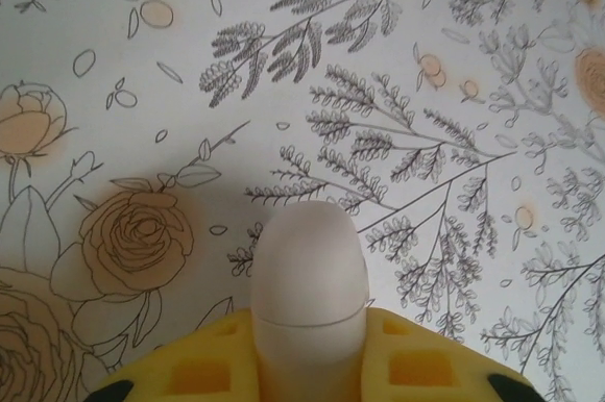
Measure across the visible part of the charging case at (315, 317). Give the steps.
Actual size ~ 2.0 cm
Edge pixels: (252, 317), (365, 317)
Size in the image = 365 - 252 = 113 px
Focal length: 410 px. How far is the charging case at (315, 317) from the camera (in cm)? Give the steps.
Depth = focal length * actual size / size in the image = 410 * 2.0 / 113 = 7.3 cm
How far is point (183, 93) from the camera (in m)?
0.116
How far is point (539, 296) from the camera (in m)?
0.152
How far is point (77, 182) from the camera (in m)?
0.100
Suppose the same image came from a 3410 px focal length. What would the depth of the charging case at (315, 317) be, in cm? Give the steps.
Depth = focal length * actual size / size in the image = 3410 * 2.0 / 113 = 60.4 cm
